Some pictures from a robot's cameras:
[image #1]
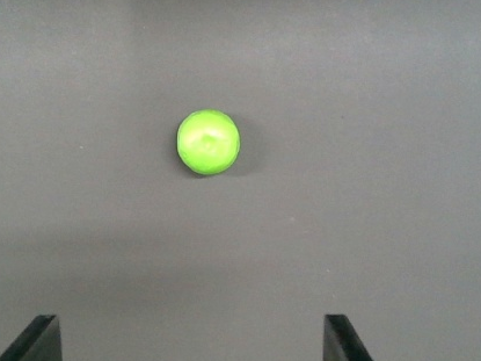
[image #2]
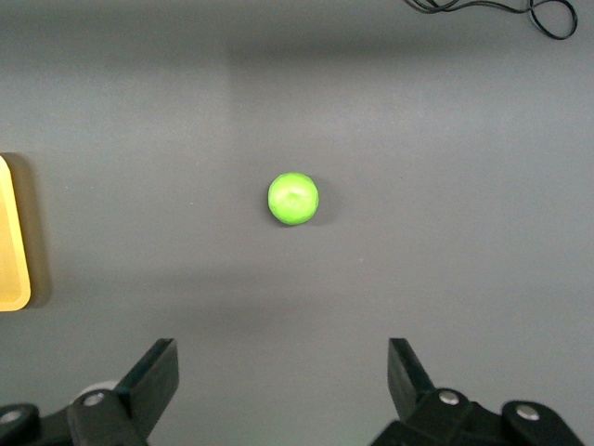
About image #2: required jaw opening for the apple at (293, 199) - 7.5 cm.
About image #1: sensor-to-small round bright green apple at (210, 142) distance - 51.6 cm.
